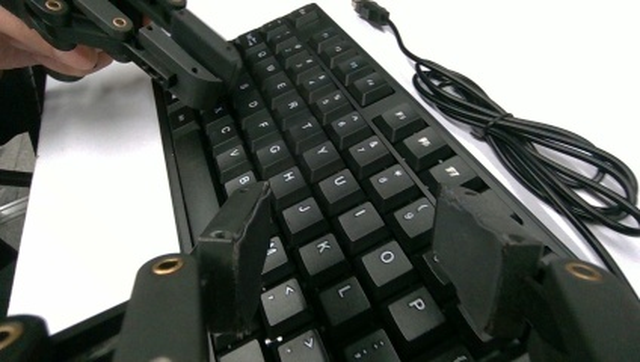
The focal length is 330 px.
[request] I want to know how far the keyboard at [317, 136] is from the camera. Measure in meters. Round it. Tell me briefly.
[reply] The distance from the camera to the keyboard at [317, 136] is 0.16 m.
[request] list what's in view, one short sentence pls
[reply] A keyboard, a coiled cable, a white surface, black gripper parts and part of a hand are in view.
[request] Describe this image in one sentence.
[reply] A black keyboard lies on a white surface beside its coiled cable, with black gripper jaws in the foreground and another gripper-like mechanism near a hand at the top left.
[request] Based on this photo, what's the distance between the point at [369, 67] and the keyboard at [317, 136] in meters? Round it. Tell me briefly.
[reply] As the crow flies, the point at [369, 67] to the keyboard at [317, 136] is 0.05 m.
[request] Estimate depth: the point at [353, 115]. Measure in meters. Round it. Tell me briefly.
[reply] The distance from the camera to the point at [353, 115] is 0.16 m.
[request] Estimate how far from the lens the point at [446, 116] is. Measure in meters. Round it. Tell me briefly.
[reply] The point at [446, 116] has a depth from the camera of 0.17 m.
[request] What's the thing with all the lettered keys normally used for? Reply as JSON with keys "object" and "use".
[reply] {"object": "keyboard", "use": "typing text and commands into a computer"}
